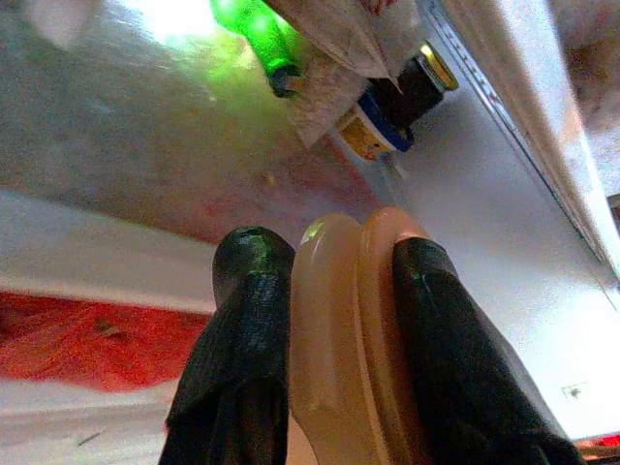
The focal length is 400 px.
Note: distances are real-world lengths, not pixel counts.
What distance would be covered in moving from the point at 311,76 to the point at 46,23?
0.233 meters

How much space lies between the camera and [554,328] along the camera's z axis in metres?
0.359

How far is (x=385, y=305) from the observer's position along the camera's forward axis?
0.072 metres

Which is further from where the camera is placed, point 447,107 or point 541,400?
point 447,107

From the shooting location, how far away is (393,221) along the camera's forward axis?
9.5 cm

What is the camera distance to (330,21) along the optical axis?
28.5cm

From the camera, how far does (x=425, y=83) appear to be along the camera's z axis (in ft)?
1.506

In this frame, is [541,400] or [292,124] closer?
[541,400]

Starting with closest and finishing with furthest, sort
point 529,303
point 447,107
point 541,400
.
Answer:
point 541,400
point 529,303
point 447,107

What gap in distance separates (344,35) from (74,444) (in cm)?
62.2

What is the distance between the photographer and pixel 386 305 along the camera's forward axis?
0.073 metres

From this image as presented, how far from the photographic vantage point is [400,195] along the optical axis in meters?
0.492

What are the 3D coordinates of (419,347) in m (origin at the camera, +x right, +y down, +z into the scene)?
(0.017, 0.019, 0.063)

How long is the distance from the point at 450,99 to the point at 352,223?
0.430 metres

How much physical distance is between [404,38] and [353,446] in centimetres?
37.6

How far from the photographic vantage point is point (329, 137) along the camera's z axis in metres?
0.437

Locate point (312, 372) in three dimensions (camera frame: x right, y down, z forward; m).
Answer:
(0.000, 0.024, 0.067)

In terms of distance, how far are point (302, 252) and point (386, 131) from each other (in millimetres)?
406

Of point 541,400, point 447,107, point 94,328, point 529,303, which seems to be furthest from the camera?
point 447,107

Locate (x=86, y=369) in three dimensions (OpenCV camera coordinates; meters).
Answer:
(-0.174, 0.106, 0.297)

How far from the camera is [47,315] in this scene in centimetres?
27.7

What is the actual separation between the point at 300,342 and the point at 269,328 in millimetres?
11
